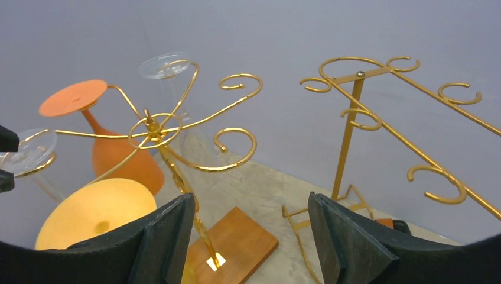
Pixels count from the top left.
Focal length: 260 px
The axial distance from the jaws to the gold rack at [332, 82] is 16.9 centimeters.
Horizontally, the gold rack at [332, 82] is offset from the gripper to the right.
